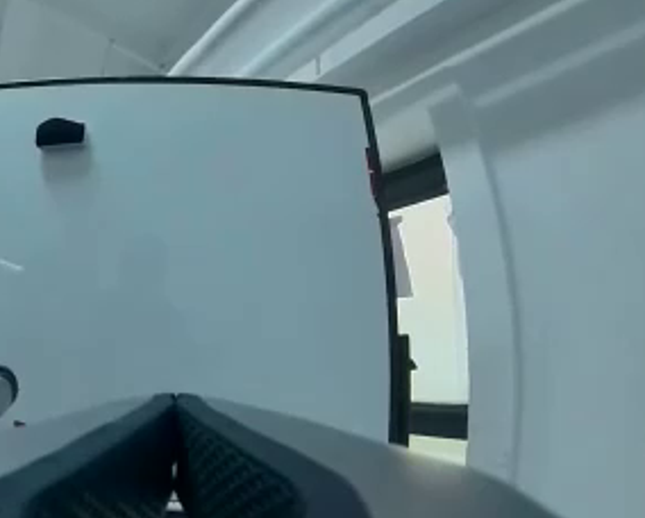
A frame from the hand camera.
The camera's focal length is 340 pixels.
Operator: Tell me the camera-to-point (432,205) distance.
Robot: 54.2 inches.
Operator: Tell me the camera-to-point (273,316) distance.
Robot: 25.6 inches.
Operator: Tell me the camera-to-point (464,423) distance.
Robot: 45.2 inches.
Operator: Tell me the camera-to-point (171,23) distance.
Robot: 78.9 inches.
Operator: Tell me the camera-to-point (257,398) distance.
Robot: 23.8 inches.
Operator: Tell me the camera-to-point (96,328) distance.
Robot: 20.8 inches.
